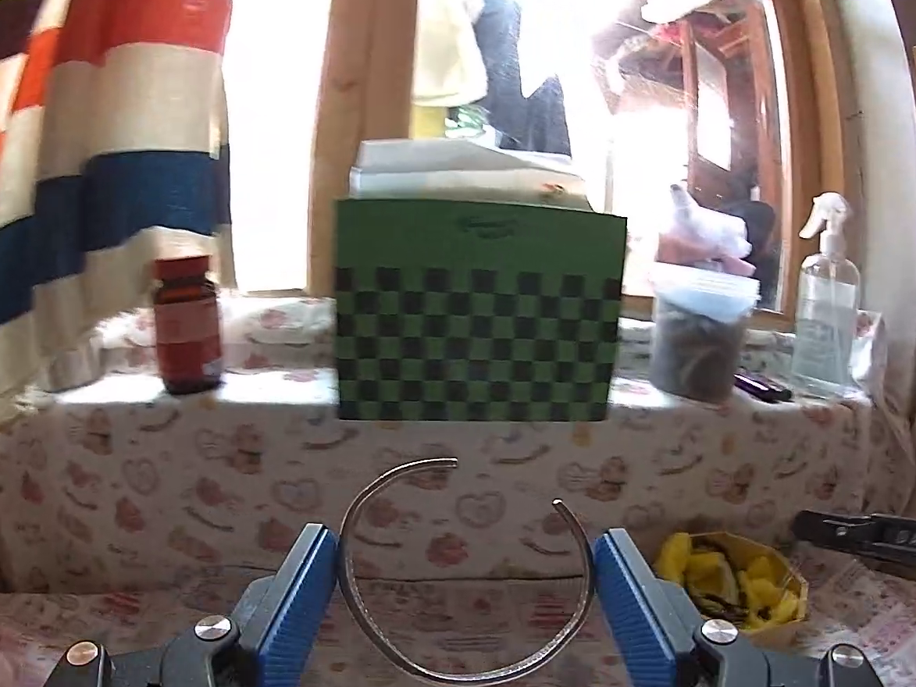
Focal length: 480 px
Q: Of the spray bottle near <825, 319> or the red jar, which one would someone be wrong to call the one on the right in this photo?
A: the red jar
Q: If a cover slid in from the right edge of the image, would the red jar be hidden after or before the spray bottle near <825, 319>?
A: after
